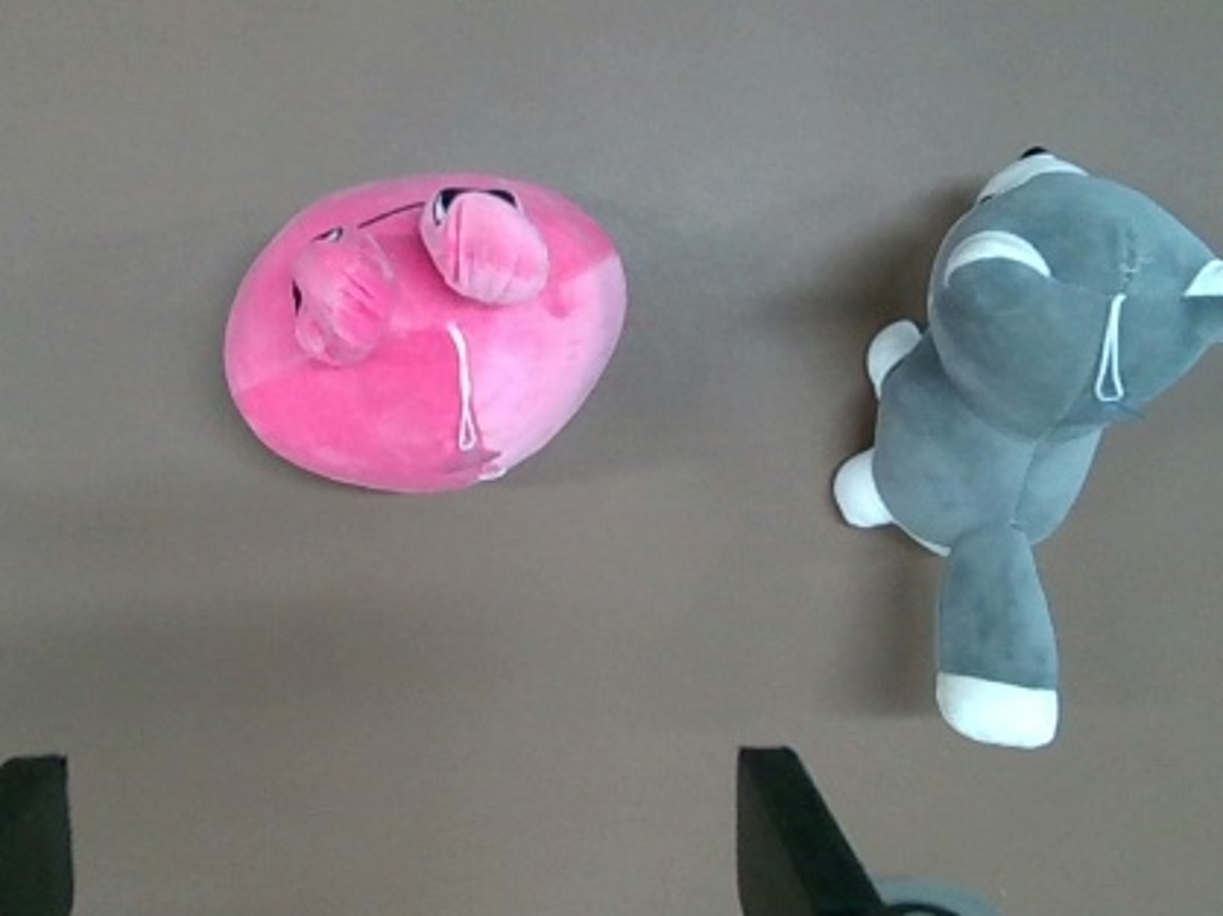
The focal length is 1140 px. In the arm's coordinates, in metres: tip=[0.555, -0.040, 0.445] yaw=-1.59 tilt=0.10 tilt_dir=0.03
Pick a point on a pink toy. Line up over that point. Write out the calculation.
Pink toy: pixel (422, 326)
Going straight down, the gripper lands at: (452, 477)
Error right in the picture ≈ -0.010 m
Error up in the picture ≈ 0.069 m
Picture right, in the arm's axes = (cos(yaw), sin(yaw)) = (cos(-1.59), sin(-1.59)) = (-0.019, -1.000)
Picture up, in the arm's axes = (-sin(yaw), cos(yaw)) = (1.000, -0.019)
Move = error right × picture right + error up × picture up = -0.010 × (-0.019, -1.000) + 0.069 × (1.000, -0.019) = (0.069, 0.009) m
Target = tip + move = (0.555, -0.040) + (0.069, 0.009) = (0.624, -0.031) m
Length of the move = √(0.069² + 0.009²) = 0.070 m
Already lined up (within 0.02 m)? 0.070 ≥ 0.02, so no
